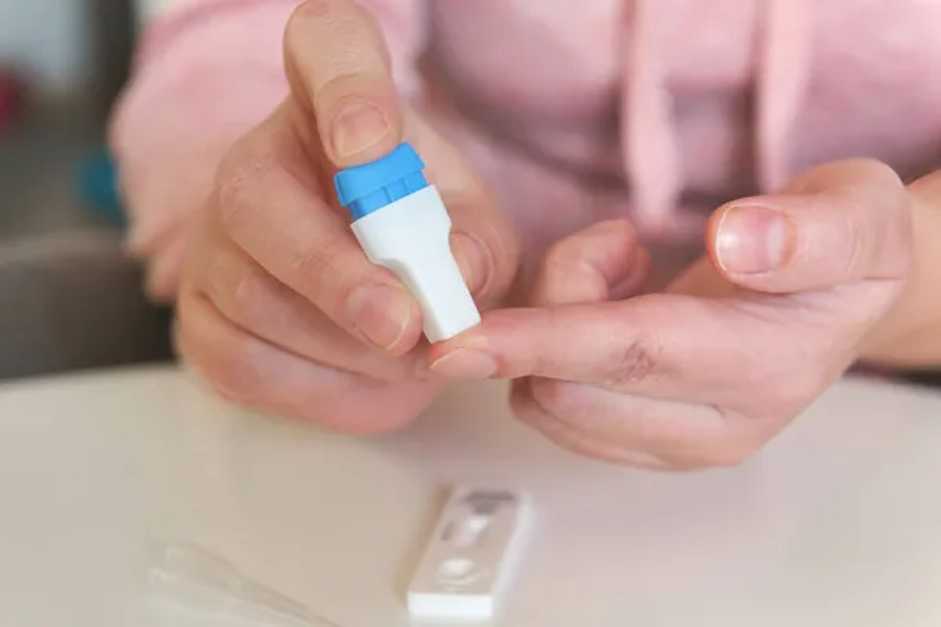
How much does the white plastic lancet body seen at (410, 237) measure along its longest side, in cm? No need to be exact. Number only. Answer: 3
